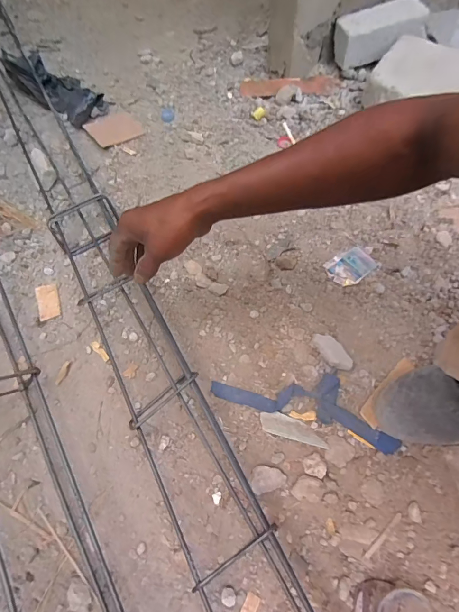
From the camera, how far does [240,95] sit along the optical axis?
884 mm

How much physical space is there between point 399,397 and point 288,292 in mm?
247

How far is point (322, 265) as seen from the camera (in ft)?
2.101

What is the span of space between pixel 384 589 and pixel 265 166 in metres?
0.512

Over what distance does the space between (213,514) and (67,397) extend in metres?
0.281

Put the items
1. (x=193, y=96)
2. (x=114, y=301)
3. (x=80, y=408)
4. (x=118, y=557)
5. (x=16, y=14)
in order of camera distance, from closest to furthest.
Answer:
(x=118, y=557) → (x=80, y=408) → (x=114, y=301) → (x=193, y=96) → (x=16, y=14)

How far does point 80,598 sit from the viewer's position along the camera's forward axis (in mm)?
403

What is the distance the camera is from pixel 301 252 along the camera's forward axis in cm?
65.9

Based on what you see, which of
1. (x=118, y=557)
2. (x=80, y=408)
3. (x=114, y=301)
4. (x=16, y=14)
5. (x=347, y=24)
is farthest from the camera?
(x=16, y=14)

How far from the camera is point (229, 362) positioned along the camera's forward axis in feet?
1.849

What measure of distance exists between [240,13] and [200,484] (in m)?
1.238

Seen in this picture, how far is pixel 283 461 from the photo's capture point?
0.489 m

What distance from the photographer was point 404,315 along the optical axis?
583 millimetres

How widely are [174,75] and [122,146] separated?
28.0 cm

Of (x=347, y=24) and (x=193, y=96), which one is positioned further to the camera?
(x=193, y=96)

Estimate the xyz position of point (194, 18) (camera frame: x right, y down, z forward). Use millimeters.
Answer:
(-98, -813, 1066)

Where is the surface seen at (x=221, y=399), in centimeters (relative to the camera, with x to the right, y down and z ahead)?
(-1.2, 14.8, 53.2)

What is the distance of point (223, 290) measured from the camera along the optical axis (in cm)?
62.7

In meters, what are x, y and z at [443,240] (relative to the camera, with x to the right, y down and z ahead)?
(0.392, -0.116, 0.639)

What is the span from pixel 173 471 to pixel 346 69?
3.070 ft

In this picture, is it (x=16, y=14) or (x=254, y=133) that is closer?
(x=254, y=133)

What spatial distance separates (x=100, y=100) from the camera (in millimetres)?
851

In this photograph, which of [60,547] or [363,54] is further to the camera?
[363,54]
